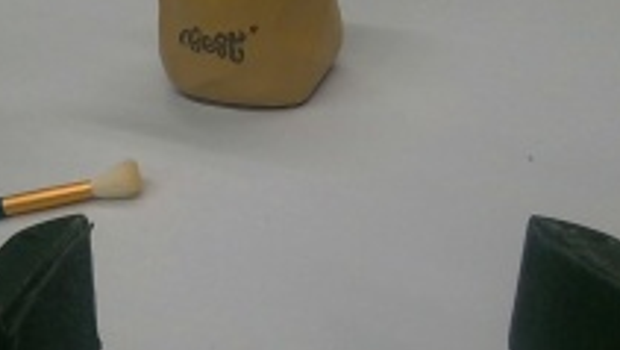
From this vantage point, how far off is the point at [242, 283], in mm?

202 mm

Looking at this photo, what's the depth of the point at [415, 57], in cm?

31.9 cm

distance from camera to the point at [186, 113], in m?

0.292 m

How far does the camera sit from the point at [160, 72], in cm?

32.9 cm

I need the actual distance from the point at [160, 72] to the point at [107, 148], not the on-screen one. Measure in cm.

7.0 cm

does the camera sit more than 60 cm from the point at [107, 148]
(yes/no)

no

